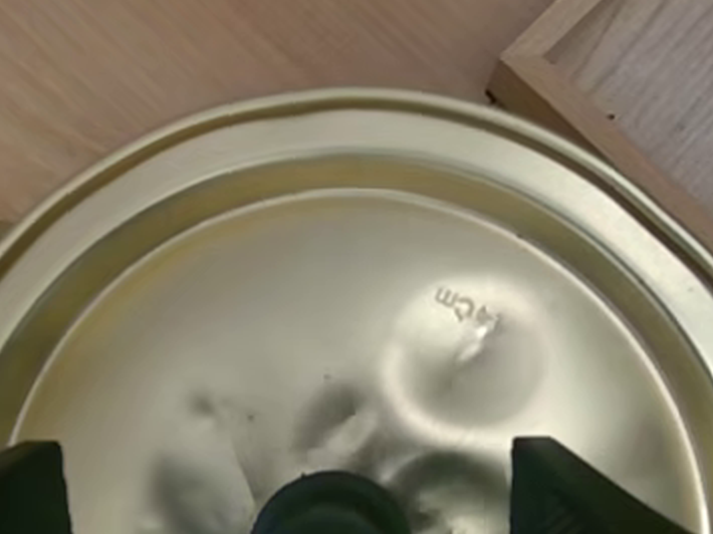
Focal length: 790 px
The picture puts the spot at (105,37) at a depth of 22.9 cm.
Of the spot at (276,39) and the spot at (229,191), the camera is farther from the spot at (276,39).
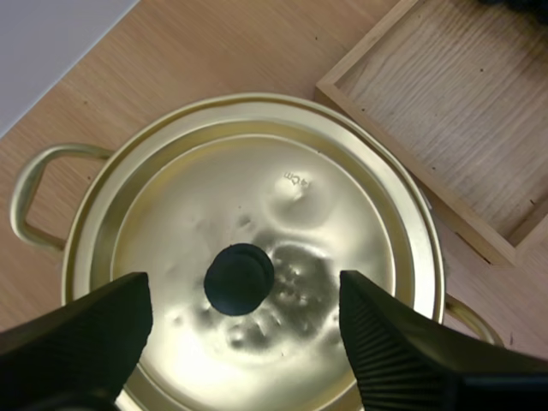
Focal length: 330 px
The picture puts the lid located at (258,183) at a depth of 15.6 cm.
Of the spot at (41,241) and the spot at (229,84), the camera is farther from the spot at (229,84).
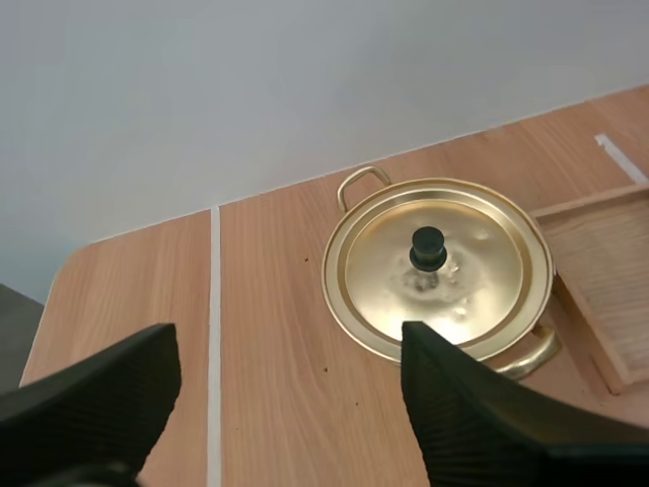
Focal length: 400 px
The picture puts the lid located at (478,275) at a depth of 29.5 cm.
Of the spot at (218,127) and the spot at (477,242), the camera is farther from the spot at (218,127).
